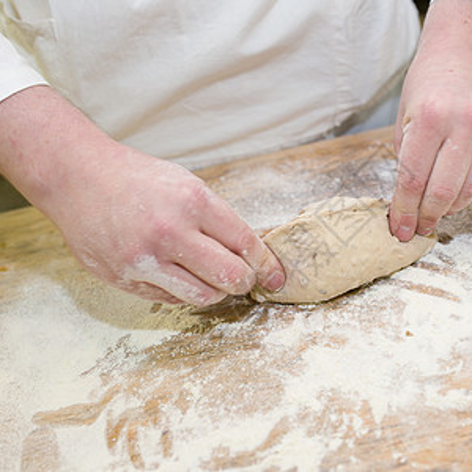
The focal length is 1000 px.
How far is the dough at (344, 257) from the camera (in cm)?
68.1
